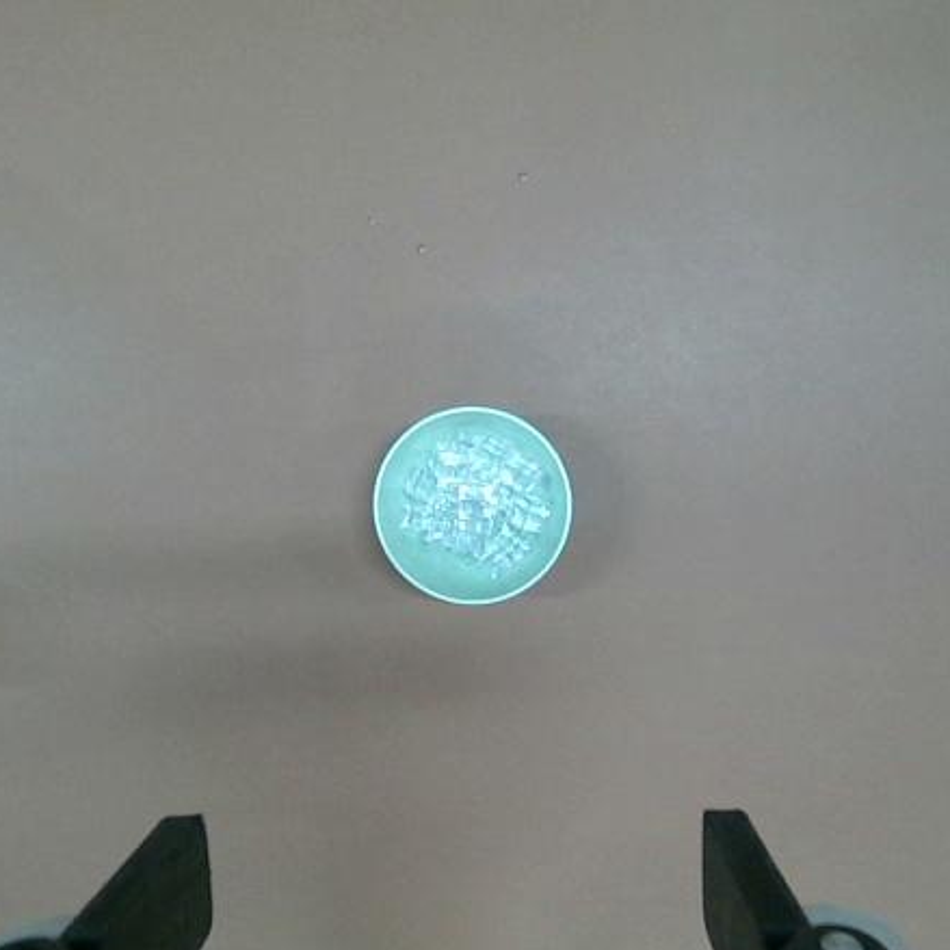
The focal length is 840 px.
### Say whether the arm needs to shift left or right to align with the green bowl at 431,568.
I'd say left.

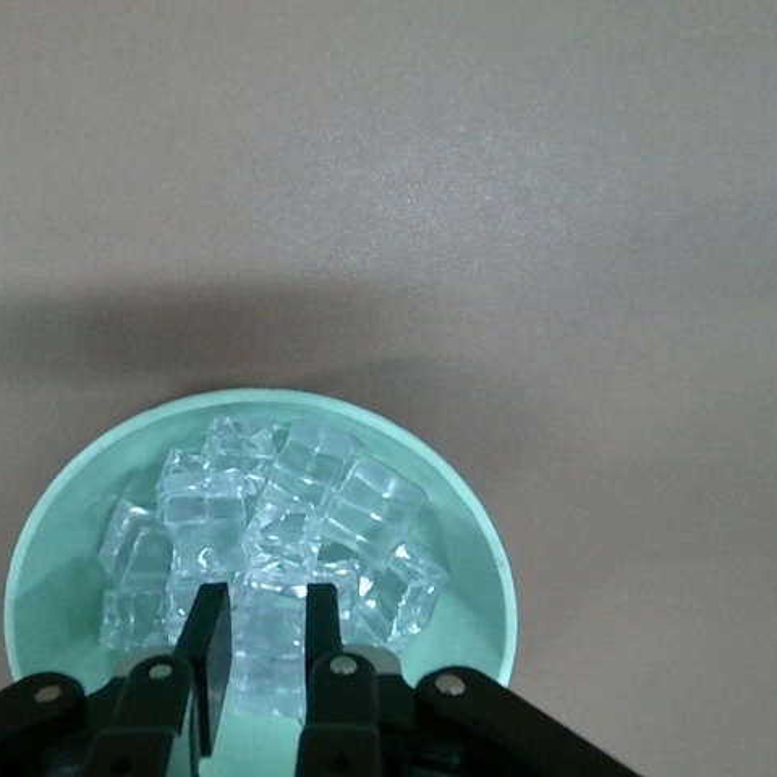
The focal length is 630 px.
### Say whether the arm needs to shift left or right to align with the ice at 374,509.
I'd say right.

